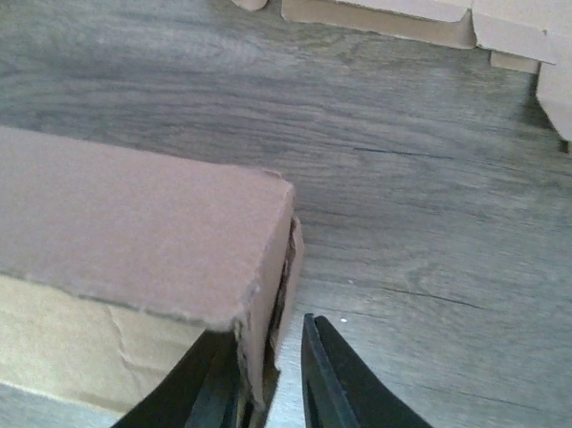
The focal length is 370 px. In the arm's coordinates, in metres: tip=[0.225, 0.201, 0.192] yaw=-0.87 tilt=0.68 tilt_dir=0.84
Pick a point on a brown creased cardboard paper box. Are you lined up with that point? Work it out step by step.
Brown creased cardboard paper box: pixel (511, 15)
Spot straight below the gripper: (297, 311)
Gap right in the image ≈ 0.173 m
Gap up in the image ≈ 0.227 m
Image right, in the arm's axes = (cos(yaw), sin(yaw)) = (cos(-0.87), sin(-0.87)) = (0.645, -0.764)
Image up, in the arm's axes = (-sin(yaw), cos(yaw)) = (0.764, 0.645)
Move = gap right · image right + gap up · image up = 0.173 · (0.645, -0.764) + 0.227 · (0.764, 0.645) = (0.285, 0.014) m
New position = tip + move = (0.225, 0.201) + (0.285, 0.014) = (0.510, 0.215) m
Distance to move = √(0.285² + 0.014²) = 0.285 m
Lined up (within 0.02 m)? 0.285 ≥ 0.02, so no
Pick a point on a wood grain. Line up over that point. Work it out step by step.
Wood grain: pixel (420, 156)
Spot straight below the gripper: (297, 311)
Gap right in the image ≈ 0.095 m
Gap up in the image ≈ 0.115 m
Image right, in the arm's axes = (cos(yaw), sin(yaw)) = (cos(-0.87), sin(-0.87)) = (0.645, -0.764)
Image up, in the arm's axes = (-sin(yaw), cos(yaw)) = (0.764, 0.645)
Move = gap right · image right + gap up · image up = 0.095 · (0.645, -0.764) + 0.115 · (0.764, 0.645) = (0.149, 0.002) m
New position = tip + move = (0.225, 0.201) + (0.149, 0.002) = (0.374, 0.203) m
Distance to move = √(0.149² + 0.002²) = 0.149 m
Already lined up (within 0.02 m)? 0.149 ≥ 0.02, so no
